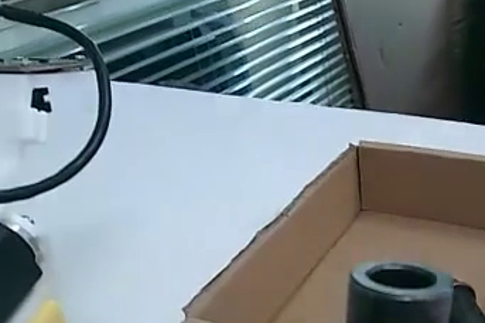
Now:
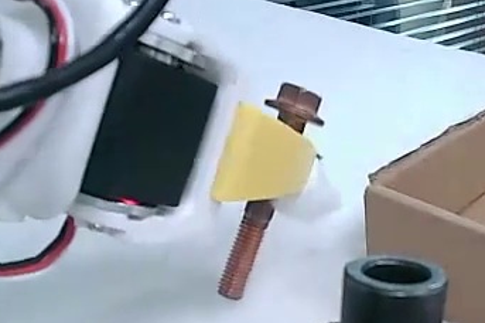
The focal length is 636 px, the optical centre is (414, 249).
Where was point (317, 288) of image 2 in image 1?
out of view
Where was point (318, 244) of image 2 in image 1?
out of view
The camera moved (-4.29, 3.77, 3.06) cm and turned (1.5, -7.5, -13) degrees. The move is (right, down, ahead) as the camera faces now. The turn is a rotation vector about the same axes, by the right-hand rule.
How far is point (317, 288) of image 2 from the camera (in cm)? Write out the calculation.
Same point in image 1: out of view, so can't triangulate
Depth by eye ≈ 23.2 cm
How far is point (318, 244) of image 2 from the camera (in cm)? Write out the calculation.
Same point in image 1: out of view, so can't triangulate
Depth by eye ≈ 25.7 cm
